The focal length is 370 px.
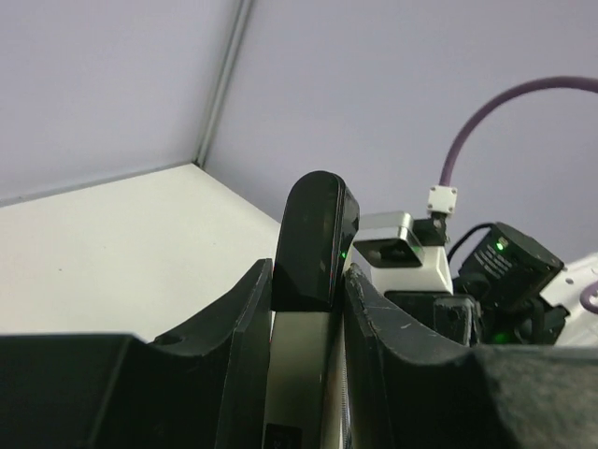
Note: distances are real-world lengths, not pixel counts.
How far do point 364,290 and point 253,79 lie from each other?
33.02 inches

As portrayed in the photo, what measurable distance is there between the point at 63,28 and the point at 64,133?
171mm

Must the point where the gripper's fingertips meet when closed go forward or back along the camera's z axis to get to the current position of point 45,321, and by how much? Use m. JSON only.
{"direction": "forward", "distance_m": 0.300}

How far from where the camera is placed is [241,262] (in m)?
0.694

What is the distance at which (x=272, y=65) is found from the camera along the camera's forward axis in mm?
822

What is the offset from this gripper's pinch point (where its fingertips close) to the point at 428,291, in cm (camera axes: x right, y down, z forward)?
(8.7, 2.8, 10.8)

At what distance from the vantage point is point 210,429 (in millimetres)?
61

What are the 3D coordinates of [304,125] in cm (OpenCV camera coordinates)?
(0.1, -22.6, 83.1)

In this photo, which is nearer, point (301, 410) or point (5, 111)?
point (301, 410)

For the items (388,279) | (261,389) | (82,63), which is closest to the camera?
(261,389)

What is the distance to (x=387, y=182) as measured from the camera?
2.572 ft

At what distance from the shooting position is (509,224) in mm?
721

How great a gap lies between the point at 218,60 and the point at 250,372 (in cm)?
88.0

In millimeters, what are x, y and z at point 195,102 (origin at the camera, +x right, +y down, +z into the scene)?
(-255, -290, 859)

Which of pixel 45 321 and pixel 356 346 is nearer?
pixel 356 346

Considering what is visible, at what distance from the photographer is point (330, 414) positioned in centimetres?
11.5

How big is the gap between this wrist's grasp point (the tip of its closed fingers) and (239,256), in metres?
0.571

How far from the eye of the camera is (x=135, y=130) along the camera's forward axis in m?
0.752

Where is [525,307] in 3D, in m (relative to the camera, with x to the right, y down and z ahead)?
(0.186, 0.069, 0.303)

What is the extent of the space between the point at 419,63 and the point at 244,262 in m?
0.505

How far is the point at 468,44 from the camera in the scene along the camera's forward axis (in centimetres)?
65.0

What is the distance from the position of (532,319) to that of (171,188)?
2.343 ft

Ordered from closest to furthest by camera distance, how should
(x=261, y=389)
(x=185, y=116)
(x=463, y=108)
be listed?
1. (x=261, y=389)
2. (x=463, y=108)
3. (x=185, y=116)

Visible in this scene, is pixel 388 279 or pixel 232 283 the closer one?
pixel 388 279

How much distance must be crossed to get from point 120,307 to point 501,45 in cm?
75.0

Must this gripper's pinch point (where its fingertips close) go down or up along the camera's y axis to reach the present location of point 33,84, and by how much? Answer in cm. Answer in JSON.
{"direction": "up", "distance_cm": 22.8}

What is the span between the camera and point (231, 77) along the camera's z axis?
87.9cm
